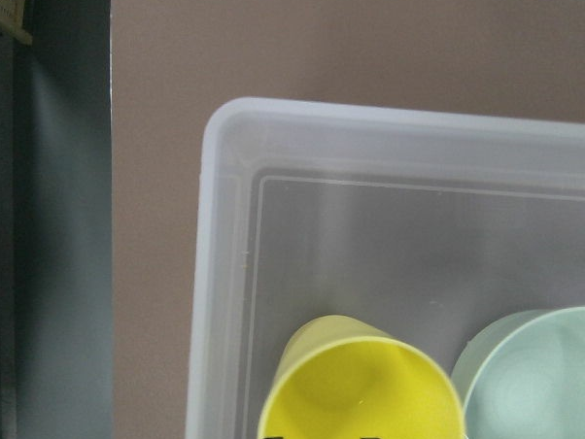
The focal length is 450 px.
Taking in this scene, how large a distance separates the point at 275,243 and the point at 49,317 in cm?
100.5

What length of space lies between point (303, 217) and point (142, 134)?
0.101 m

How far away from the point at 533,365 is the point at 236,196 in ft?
0.633

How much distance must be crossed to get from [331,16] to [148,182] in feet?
0.457

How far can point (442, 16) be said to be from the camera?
10.14 inches

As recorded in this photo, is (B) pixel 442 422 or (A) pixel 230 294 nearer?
(B) pixel 442 422

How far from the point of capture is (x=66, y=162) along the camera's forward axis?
1.050m

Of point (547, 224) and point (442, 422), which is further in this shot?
point (547, 224)

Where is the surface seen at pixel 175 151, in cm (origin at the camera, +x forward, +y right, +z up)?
(25.3, -6.6, 3.8)

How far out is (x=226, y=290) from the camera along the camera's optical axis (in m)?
0.227

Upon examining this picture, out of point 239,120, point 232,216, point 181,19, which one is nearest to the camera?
point 239,120

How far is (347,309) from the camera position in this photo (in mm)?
257

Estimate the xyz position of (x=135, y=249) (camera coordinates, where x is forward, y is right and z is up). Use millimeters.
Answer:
(253, -88, -17)

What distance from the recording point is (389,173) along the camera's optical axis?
256 mm

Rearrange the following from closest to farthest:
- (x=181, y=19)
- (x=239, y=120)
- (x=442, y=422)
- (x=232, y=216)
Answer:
(x=239, y=120), (x=442, y=422), (x=232, y=216), (x=181, y=19)

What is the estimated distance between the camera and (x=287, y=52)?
25.5 cm

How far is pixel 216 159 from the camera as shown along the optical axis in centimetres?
15.1

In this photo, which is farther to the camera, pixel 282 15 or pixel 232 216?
pixel 282 15

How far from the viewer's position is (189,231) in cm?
25.4

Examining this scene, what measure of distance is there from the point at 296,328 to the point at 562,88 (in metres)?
0.206

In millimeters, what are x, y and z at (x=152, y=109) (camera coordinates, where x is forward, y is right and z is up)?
(252, -78, 62)

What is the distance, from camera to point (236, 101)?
0.148 m

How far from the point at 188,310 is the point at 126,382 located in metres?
0.054
